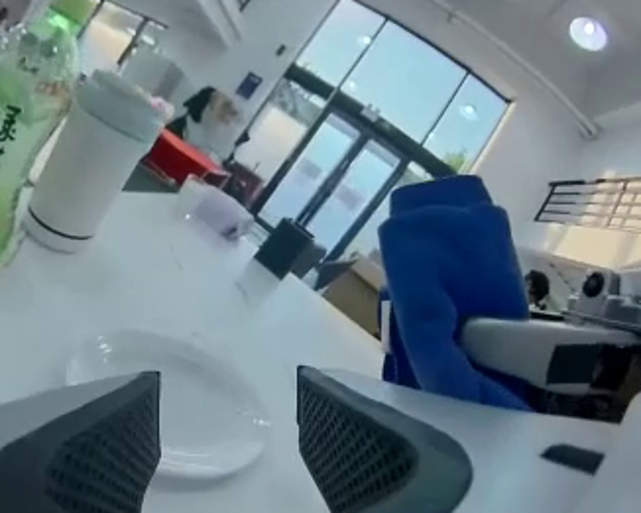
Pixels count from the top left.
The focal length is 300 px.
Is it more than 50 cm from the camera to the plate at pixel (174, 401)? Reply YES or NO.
NO

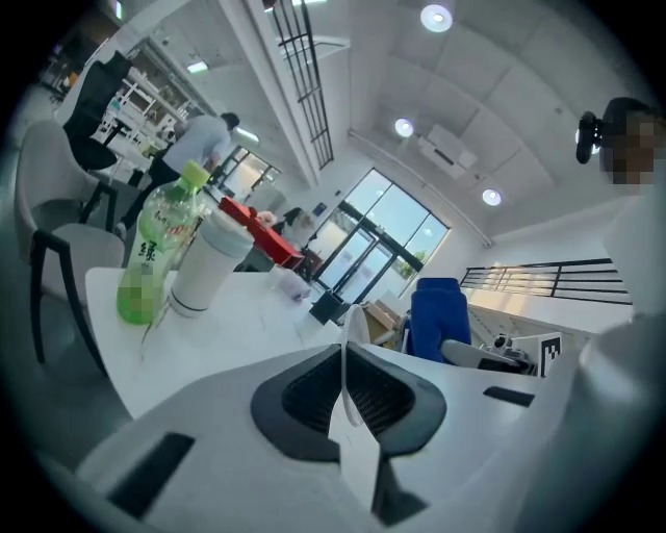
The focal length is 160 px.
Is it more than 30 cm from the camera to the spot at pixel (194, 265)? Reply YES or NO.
NO

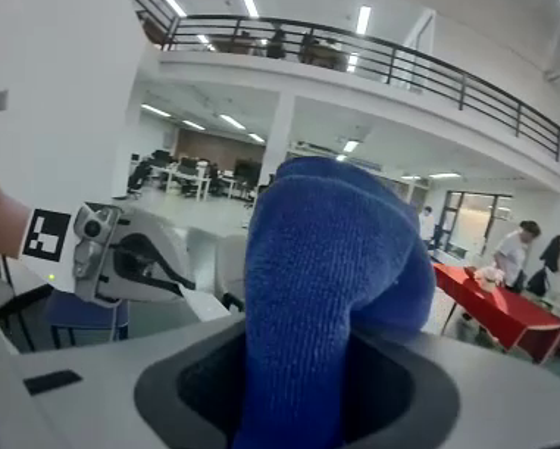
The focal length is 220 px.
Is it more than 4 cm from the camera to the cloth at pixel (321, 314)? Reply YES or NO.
YES

